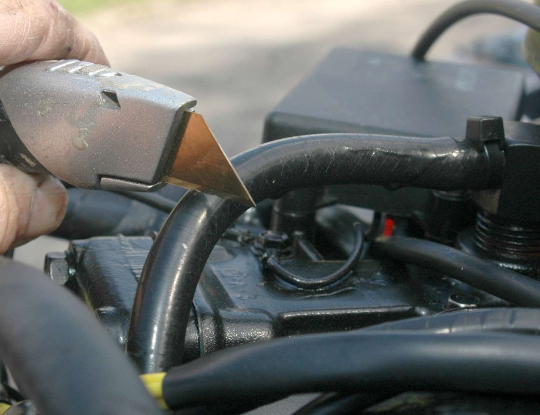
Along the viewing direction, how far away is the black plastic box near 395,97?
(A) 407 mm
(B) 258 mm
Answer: (A)
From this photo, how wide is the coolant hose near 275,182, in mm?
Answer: 14 mm
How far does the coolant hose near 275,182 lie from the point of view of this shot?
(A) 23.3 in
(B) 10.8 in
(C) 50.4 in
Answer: (B)
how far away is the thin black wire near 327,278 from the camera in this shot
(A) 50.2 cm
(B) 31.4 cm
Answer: (B)
